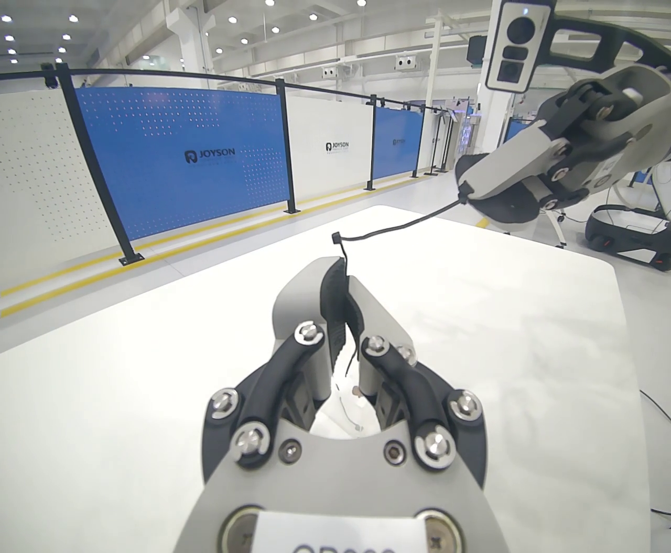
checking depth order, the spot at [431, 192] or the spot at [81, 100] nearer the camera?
the spot at [81, 100]
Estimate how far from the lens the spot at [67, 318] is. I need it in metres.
1.19 m
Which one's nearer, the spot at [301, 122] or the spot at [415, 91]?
the spot at [301, 122]
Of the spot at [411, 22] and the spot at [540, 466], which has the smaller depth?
the spot at [540, 466]
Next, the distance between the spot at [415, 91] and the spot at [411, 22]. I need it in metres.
1.06 m
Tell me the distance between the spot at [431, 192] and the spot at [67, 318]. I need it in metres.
3.62 m
